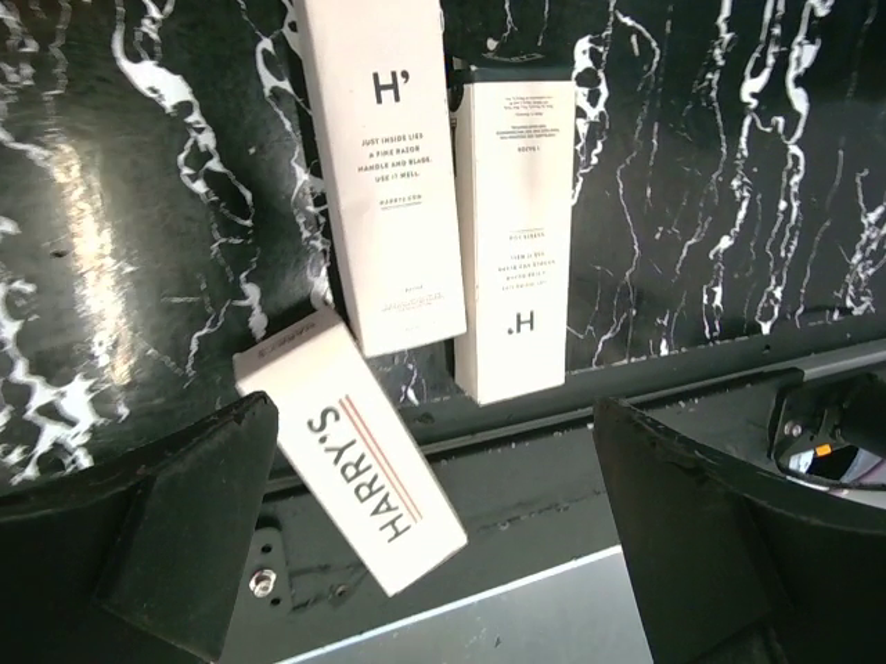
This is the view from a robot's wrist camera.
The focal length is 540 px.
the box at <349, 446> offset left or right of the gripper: Left 5 cm.
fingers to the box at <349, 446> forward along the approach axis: 6 cm.
